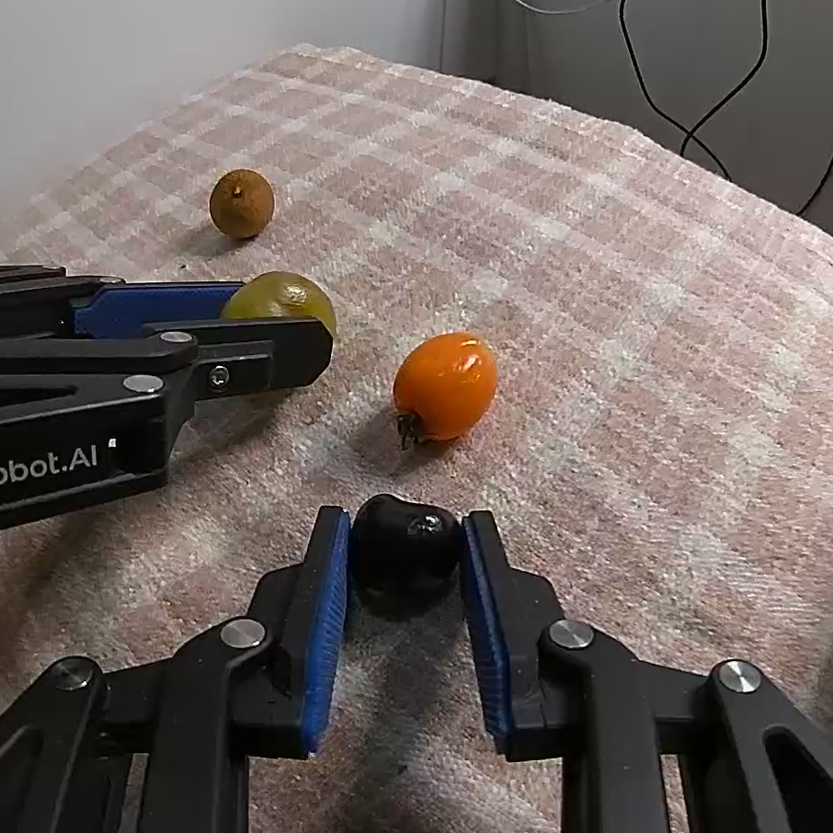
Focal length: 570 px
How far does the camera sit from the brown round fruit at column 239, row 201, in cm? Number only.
20

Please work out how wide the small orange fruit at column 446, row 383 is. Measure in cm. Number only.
3

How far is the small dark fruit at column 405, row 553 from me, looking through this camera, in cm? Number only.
11

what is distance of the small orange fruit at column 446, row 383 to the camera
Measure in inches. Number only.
5

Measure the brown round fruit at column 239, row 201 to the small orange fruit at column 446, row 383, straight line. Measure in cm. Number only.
11

